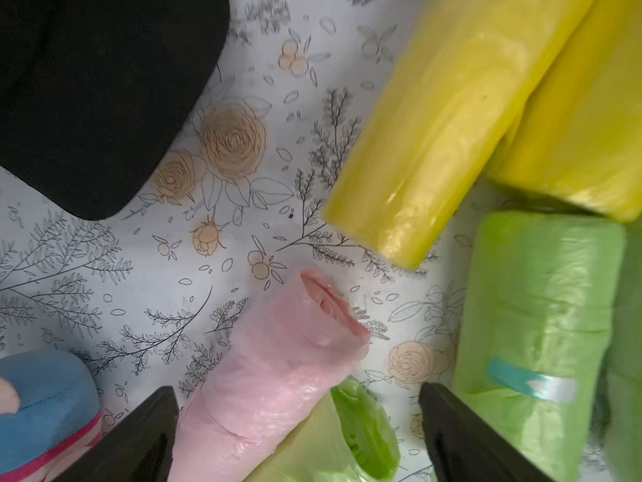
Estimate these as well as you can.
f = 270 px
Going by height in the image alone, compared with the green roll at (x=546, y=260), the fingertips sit lower.
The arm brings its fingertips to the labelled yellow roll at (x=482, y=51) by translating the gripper 6.4cm to the right, 10.1cm up and 4.9cm forward.
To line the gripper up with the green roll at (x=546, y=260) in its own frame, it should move 9.6cm to the right and 3.6cm up.
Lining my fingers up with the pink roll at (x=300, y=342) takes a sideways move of 0.2cm to the right.
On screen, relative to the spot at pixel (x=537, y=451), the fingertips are higher.
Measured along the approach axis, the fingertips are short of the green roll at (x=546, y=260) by 2.7cm.
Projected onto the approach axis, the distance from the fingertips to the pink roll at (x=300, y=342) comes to 2.5cm.
